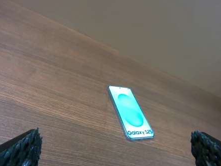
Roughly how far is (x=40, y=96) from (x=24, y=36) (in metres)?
0.20

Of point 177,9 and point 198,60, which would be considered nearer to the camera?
point 177,9

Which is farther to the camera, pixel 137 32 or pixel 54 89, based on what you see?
pixel 137 32

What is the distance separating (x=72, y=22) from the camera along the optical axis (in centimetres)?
56.3

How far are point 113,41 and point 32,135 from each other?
1.787ft

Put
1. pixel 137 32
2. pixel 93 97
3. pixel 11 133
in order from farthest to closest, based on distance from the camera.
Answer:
1. pixel 137 32
2. pixel 93 97
3. pixel 11 133

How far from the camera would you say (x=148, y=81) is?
53.9 cm

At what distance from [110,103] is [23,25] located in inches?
12.73

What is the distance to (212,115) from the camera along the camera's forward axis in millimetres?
567

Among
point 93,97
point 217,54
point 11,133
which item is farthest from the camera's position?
point 217,54

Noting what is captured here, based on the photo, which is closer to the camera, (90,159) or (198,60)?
(90,159)

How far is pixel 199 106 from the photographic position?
57.1 centimetres

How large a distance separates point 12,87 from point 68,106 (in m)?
0.10

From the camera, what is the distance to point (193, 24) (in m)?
0.55

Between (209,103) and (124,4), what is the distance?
1.667 feet

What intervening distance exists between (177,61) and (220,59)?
18.1cm

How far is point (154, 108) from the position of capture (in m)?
0.43

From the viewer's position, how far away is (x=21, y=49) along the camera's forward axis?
374mm

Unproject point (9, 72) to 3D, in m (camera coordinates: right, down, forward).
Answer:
(-0.187, -0.021, 0.310)

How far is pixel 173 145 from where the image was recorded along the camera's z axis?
355 mm

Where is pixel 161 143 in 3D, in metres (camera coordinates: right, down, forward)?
(0.111, 0.130, 0.345)

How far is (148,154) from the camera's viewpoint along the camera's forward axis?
307mm

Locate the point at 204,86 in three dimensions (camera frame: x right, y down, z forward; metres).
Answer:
(0.434, 0.014, 0.720)
